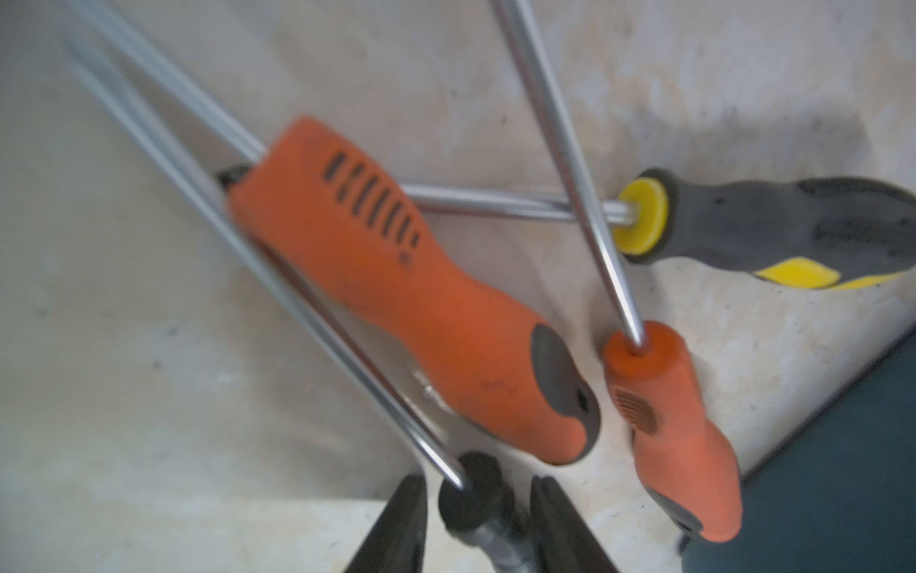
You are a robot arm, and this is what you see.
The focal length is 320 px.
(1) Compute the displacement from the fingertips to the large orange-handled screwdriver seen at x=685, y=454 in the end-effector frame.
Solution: right 2.3 in, up 0.5 in, back 0.1 in
